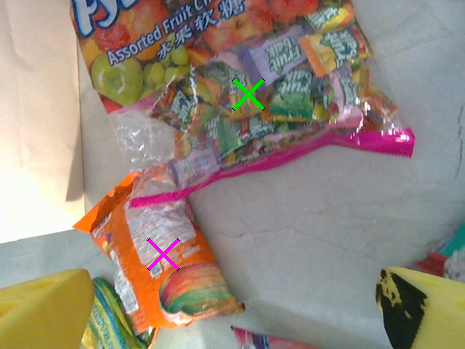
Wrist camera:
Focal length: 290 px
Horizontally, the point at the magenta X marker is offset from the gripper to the left.
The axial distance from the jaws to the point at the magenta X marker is 11.9 centimeters.
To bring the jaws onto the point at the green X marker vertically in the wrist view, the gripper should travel 3.8 centimeters up.
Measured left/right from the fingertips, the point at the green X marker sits 1.0 centimeters to the right.
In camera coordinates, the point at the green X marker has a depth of 18.3 centimeters.
